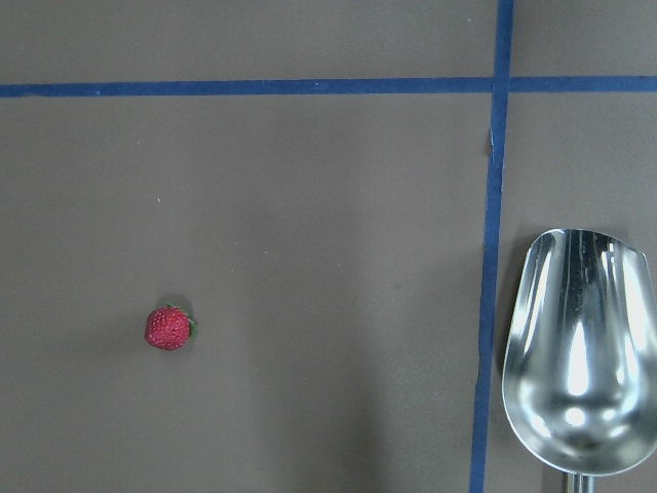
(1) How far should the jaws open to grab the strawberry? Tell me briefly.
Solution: Around 32 mm across.
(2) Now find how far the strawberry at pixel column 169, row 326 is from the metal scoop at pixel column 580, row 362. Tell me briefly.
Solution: About 279 mm, straight-line.
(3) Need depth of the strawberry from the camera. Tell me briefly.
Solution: It's 339 mm away.
